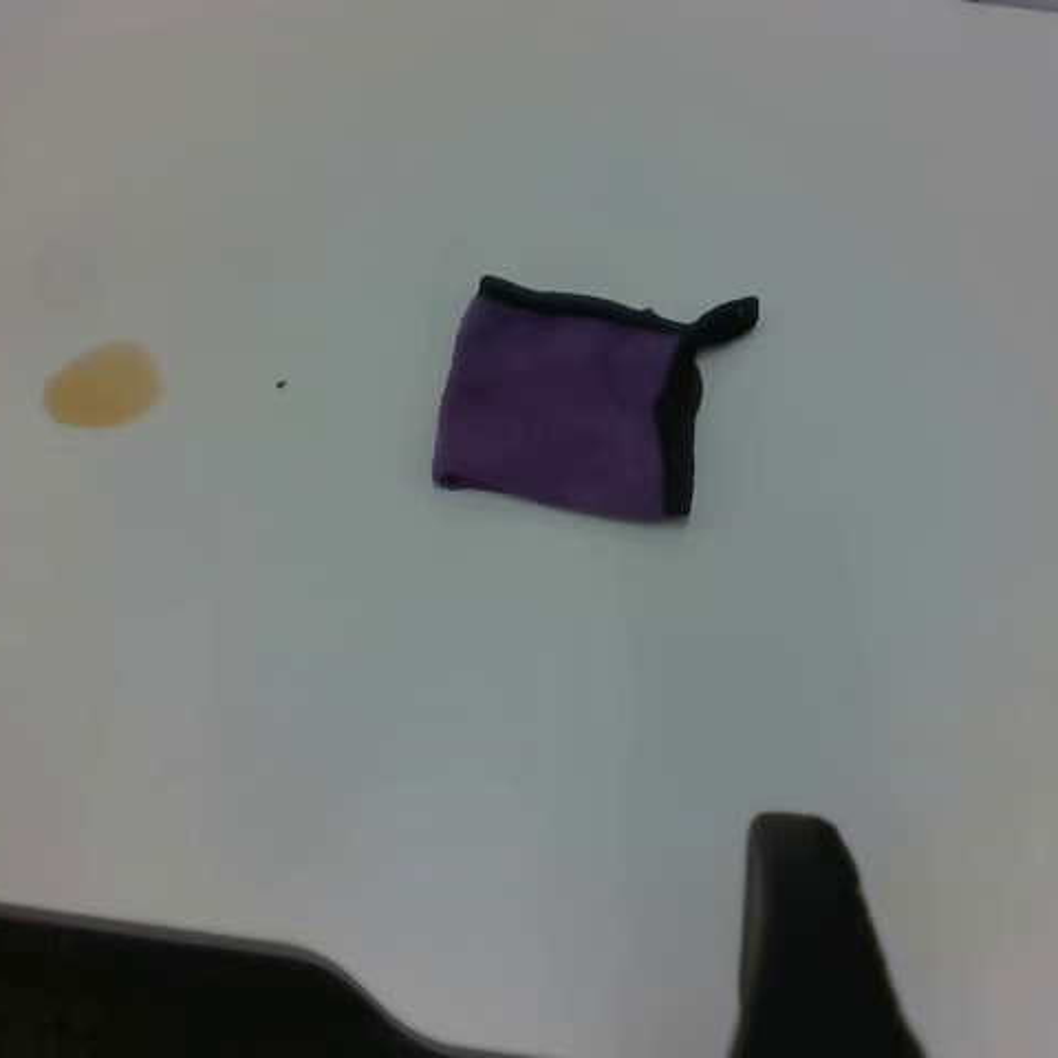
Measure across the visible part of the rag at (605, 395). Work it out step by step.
Physical size ≈ 11.0 cm
Edge pixels: (451, 372), (697, 410)
Size in the image = √((697 - 451)² + (410 - 372)²) = 249 px
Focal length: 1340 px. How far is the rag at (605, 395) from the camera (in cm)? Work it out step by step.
Depth = focal length × physical size / size in the image = 1340 × 11.0 / 249 = 59.2 cm
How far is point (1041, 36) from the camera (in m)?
0.741
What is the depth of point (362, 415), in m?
0.590
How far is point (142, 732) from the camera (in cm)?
50.8
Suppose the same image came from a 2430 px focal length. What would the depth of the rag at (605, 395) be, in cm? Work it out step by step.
Depth = focal length × physical size / size in the image = 2430 × 11.0 / 249 = 107.3 cm
